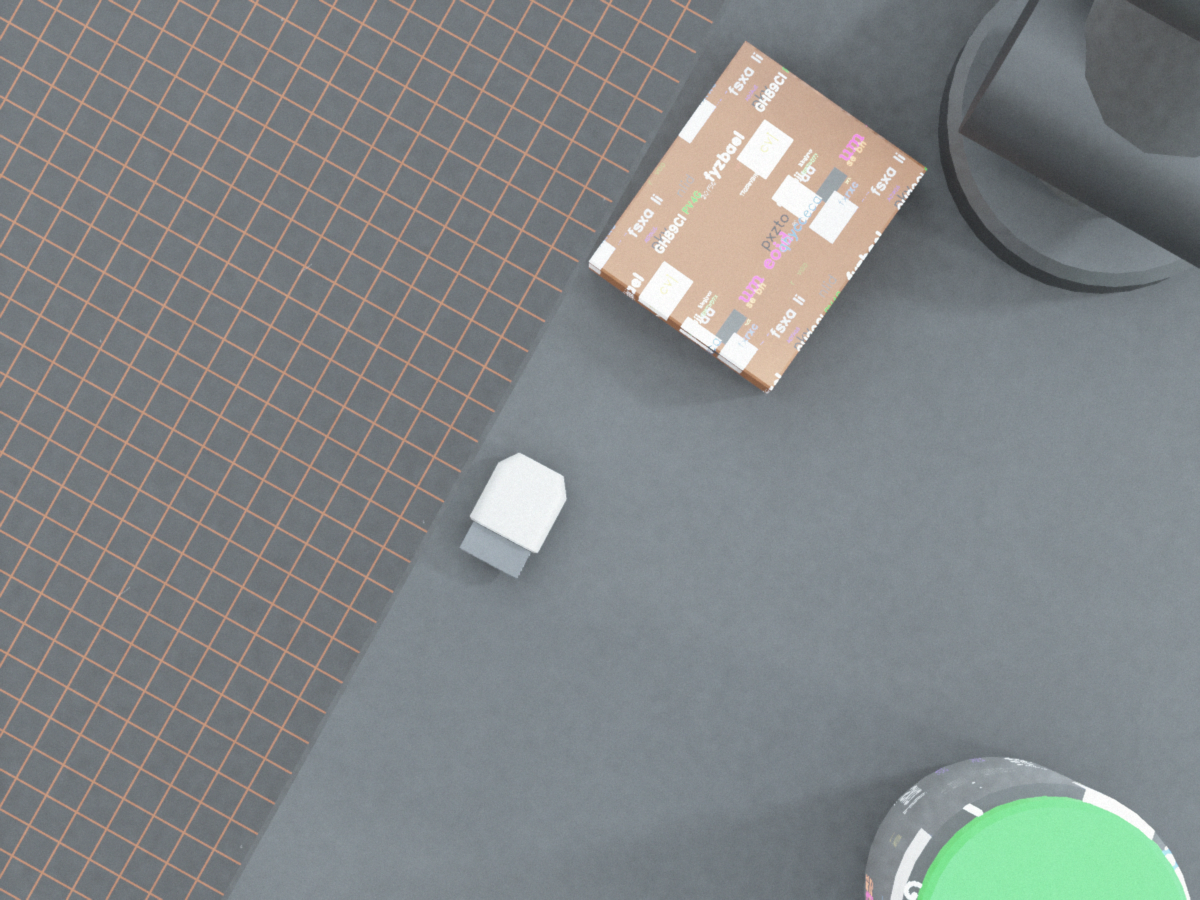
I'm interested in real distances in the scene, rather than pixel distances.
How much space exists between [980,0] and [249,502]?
85.1 centimetres

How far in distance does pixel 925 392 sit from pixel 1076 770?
134mm

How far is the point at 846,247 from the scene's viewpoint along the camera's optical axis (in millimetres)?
1002

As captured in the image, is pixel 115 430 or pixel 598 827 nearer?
pixel 598 827

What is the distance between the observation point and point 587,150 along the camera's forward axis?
180.2cm

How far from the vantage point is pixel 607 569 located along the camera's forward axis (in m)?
1.025

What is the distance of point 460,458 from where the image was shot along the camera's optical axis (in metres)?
1.796

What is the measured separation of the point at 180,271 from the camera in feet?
5.904

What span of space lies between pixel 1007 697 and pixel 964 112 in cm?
19.3

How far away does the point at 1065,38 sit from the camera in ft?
2.902

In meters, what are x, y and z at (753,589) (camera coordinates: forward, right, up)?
(1.025, 0.051, -0.046)

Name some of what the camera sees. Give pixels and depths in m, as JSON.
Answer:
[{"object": "box", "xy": [756, 217], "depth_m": 1.003}]

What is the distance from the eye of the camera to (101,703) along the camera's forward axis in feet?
5.877

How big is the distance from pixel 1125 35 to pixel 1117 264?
0.156 metres

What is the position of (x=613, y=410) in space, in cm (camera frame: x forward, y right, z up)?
(102.6, 0.4, 1.3)

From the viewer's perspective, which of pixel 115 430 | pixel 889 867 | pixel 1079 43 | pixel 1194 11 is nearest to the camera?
pixel 1194 11

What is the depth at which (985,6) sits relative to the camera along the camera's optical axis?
3.383ft

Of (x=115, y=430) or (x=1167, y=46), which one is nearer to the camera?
(x=1167, y=46)
